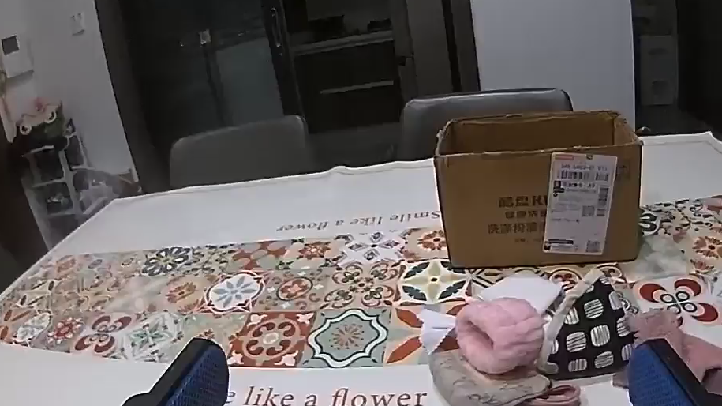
Starting at the middle of the photo, does the path to the cardboard box at (532, 189) head towards or away from the left border? Answer in JSON.
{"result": "away from"}
Would the light pink cloth at (716, 367) be on the left or right hand side of a person facing the camera head-on? Answer in JSON.
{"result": "left"}
